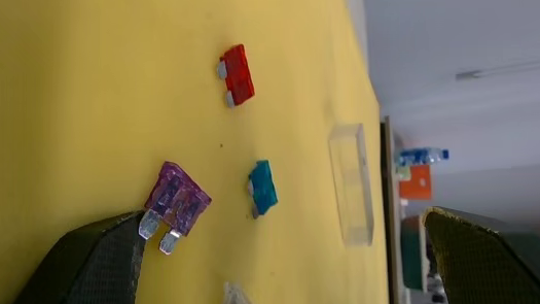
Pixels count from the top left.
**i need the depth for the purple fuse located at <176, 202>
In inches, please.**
4.2 inches

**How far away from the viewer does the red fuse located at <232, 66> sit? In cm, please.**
14.5 centimeters

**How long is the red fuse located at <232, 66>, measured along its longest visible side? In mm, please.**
20 millimeters

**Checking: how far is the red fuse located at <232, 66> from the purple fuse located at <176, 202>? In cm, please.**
6.2 centimeters

